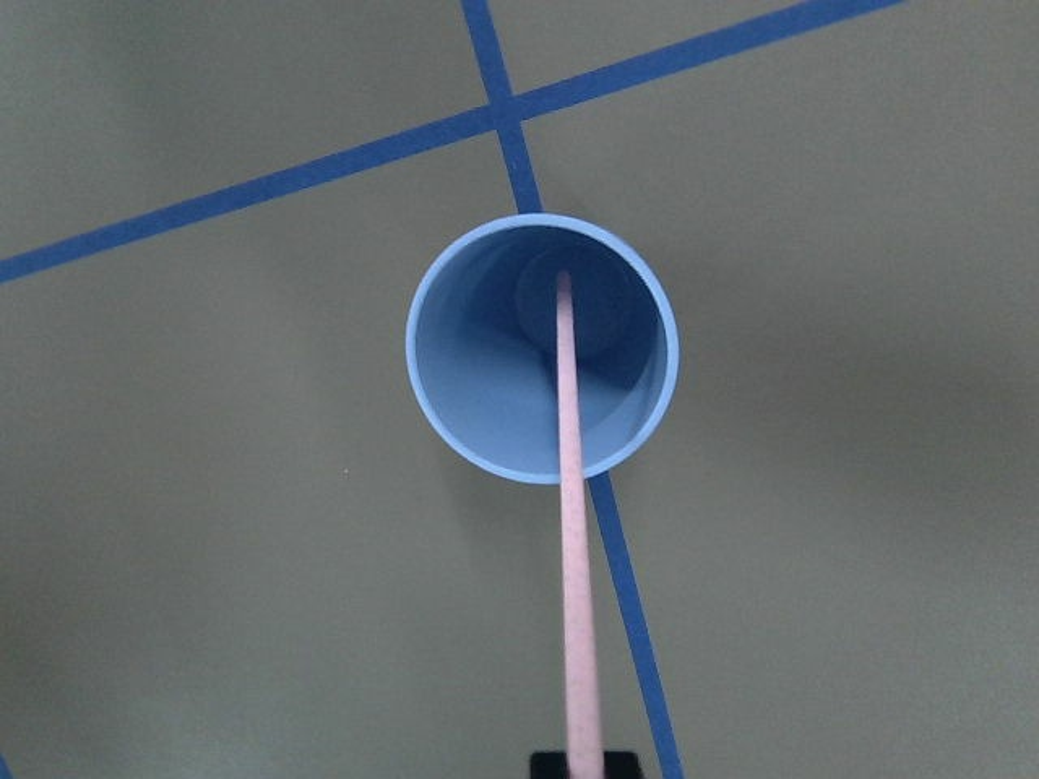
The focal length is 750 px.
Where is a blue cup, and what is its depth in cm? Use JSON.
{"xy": [481, 320], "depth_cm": 28.1}
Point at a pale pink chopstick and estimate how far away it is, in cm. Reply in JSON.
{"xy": [578, 625], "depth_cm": 15.3}
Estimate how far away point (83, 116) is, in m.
0.33
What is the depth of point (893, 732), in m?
0.34
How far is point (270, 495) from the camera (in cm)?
36.7
